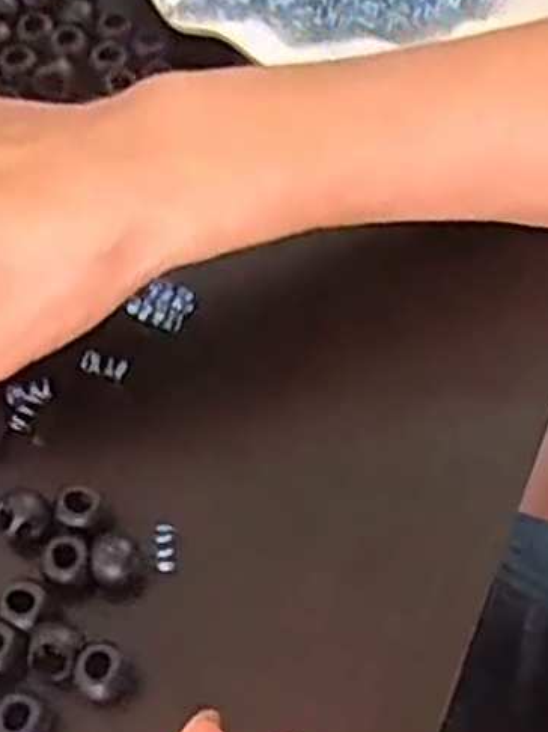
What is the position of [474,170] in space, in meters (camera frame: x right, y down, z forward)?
(0.059, -0.057, 0.327)

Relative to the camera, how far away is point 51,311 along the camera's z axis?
0.310 m

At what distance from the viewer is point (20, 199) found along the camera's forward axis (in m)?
0.296

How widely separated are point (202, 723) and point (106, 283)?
0.424 ft

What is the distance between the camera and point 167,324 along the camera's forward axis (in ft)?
1.182

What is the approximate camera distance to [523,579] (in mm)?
515

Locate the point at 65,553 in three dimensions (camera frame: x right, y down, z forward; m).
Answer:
(-0.057, 0.052, 0.312)

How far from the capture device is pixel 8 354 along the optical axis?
314 mm

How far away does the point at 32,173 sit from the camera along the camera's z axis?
0.298m

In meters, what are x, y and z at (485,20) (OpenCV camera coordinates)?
(0.078, -0.126, 0.413)

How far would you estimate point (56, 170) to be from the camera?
300mm

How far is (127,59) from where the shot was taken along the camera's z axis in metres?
0.408

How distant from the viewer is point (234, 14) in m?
0.399
